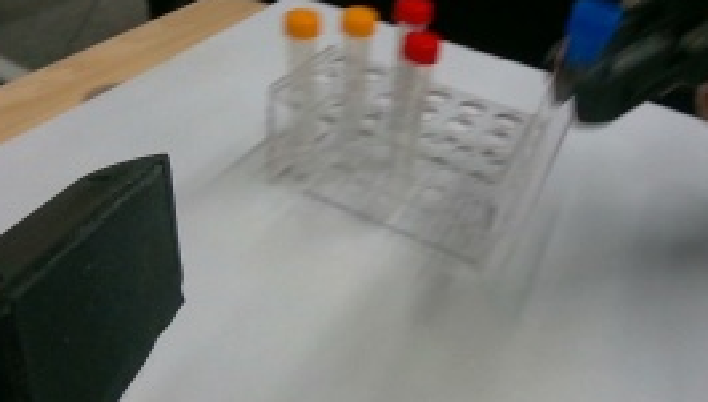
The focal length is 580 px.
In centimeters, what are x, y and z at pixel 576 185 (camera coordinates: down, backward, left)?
(-1.2, -42.2, -16.7)

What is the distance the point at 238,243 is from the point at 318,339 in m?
0.08

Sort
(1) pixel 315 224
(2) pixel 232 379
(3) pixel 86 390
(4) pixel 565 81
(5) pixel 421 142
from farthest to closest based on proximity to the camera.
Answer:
(1) pixel 315 224 > (5) pixel 421 142 > (2) pixel 232 379 > (4) pixel 565 81 > (3) pixel 86 390

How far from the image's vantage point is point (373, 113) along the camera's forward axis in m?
0.35

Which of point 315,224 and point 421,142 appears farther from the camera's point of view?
point 315,224

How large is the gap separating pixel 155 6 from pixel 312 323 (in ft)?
4.75

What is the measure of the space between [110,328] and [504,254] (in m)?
0.31

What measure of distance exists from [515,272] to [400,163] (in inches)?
3.84

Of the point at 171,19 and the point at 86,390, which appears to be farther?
the point at 171,19

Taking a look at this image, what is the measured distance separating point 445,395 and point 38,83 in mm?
428

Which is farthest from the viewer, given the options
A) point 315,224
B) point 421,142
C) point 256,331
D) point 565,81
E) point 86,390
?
point 315,224

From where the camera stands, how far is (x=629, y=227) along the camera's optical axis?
390 mm

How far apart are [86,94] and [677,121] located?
1.717 ft

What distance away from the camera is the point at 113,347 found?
0.252 feet

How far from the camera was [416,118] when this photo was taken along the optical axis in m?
0.33

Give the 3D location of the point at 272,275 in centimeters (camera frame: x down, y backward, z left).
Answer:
(4.2, -33.9, 4.6)

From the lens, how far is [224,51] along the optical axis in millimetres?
536

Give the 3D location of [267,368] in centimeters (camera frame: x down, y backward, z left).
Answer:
(8.1, -29.3, 4.1)

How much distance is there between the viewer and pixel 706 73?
0.20 metres

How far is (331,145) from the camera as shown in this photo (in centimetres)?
36.6

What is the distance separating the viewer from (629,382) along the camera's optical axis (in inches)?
11.74

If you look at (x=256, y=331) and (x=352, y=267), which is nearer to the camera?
(x=256, y=331)

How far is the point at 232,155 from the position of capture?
1.378 ft
